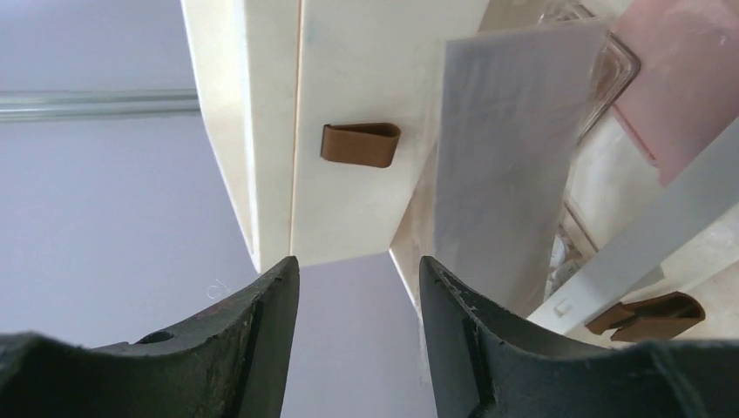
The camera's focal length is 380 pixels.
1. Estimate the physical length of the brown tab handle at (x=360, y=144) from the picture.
approximately 3.6 centimetres
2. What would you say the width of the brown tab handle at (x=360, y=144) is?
approximately 2.0 centimetres
